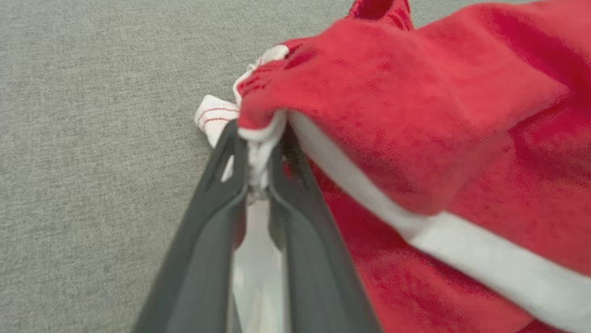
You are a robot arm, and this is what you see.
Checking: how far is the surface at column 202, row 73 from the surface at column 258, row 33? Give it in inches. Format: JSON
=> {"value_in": 2.0}
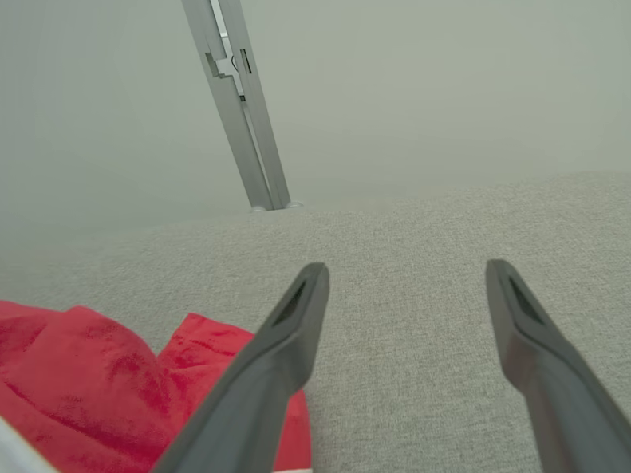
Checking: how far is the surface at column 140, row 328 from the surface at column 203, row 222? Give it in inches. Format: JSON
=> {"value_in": 7.0}
